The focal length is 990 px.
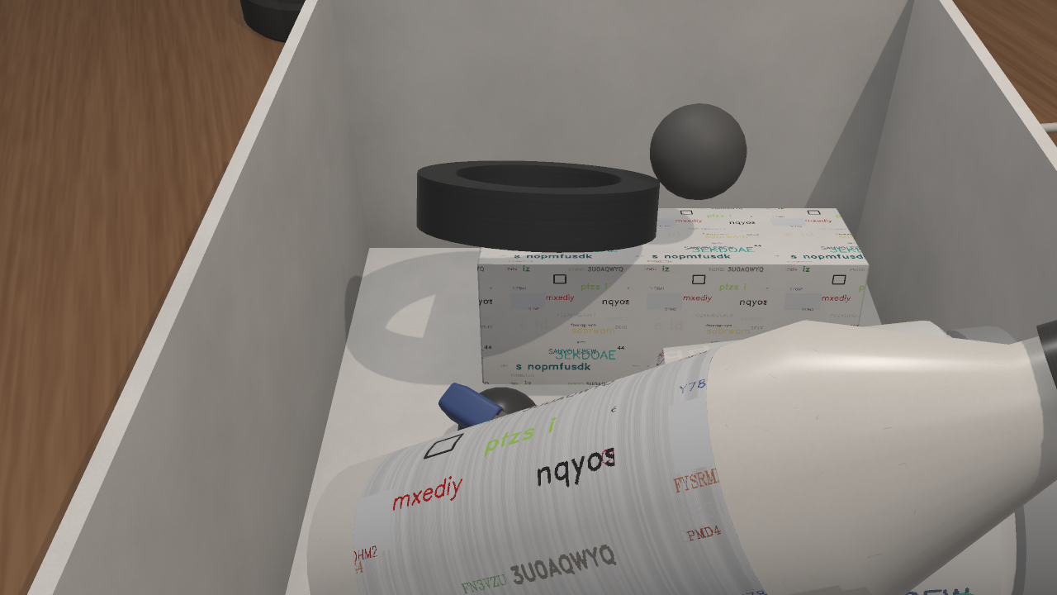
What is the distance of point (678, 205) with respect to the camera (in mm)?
569

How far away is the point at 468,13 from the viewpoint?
19.54 inches

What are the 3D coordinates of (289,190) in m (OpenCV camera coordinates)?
(-0.101, -0.045, 0.419)

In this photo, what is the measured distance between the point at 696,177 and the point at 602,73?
4.55 inches

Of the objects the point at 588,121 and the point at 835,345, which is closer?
the point at 835,345

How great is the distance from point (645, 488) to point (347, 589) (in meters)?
0.079

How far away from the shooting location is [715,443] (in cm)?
18.7

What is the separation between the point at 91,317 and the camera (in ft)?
1.823

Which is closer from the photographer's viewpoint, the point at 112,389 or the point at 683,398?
the point at 683,398

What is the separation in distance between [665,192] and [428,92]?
0.145 metres

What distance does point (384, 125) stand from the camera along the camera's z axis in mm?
539

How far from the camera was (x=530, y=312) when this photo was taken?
1.537 ft

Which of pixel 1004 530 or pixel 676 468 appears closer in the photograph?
pixel 676 468

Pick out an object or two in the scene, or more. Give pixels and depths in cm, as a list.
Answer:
- ball [698, 151]: 42.2 cm

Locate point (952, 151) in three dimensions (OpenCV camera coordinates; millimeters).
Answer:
(188, -65, 438)

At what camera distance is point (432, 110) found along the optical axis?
53.3 cm

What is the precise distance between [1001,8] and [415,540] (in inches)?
31.71

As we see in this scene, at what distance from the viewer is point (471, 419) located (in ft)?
1.325
